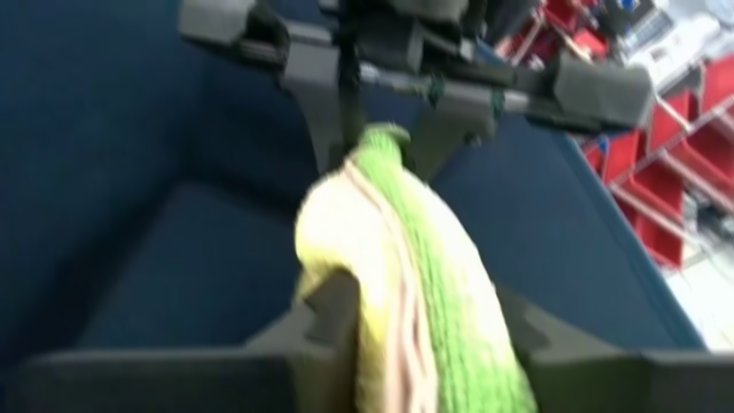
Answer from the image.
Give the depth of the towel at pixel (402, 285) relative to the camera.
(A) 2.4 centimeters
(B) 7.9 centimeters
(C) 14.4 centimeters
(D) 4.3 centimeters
(B)
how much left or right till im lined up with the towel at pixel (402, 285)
left: 0.3 centimeters
